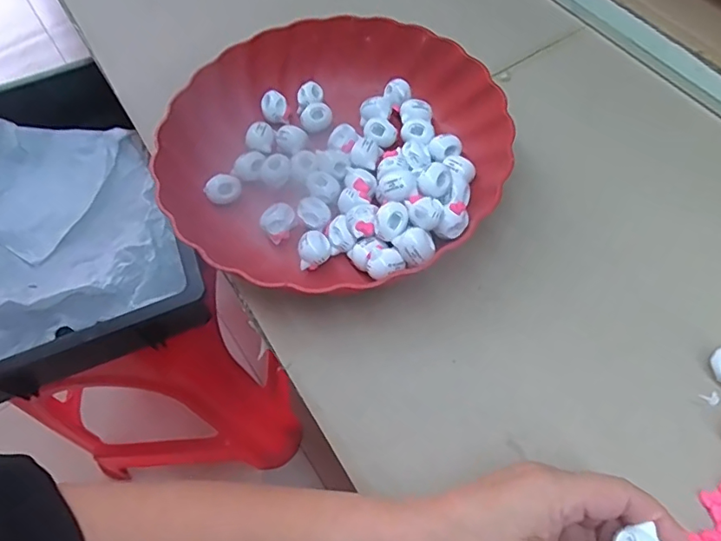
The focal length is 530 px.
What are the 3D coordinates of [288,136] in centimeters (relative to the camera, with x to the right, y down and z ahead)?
(-5.5, -10.3, 41.1)

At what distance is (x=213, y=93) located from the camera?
1.350ft

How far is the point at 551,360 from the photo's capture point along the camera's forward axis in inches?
12.70

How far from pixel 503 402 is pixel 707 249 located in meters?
0.186

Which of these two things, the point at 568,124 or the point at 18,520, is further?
the point at 568,124

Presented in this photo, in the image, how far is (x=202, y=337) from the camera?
2.565 ft

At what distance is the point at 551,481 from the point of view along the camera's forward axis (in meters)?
0.231

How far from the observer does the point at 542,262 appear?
35.6 centimetres

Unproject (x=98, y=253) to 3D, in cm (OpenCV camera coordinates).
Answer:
(-34.6, -2.3, 71.2)

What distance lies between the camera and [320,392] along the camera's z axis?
0.320 meters

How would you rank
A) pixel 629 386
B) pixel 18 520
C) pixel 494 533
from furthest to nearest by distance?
pixel 629 386, pixel 18 520, pixel 494 533

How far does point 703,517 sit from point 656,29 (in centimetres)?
37.9

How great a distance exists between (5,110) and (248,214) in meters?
0.656

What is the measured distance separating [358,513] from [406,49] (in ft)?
1.138

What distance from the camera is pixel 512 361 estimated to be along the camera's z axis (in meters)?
0.322

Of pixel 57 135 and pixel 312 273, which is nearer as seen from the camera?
pixel 312 273

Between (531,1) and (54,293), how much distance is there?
62.9 cm

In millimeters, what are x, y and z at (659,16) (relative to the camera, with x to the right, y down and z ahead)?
(258, -219, 446)

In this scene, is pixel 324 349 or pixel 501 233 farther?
pixel 501 233

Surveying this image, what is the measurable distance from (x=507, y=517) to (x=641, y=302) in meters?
0.190

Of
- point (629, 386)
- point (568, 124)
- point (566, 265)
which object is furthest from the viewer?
point (568, 124)

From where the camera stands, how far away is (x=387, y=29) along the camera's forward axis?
429 mm

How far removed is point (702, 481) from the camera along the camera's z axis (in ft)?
0.912
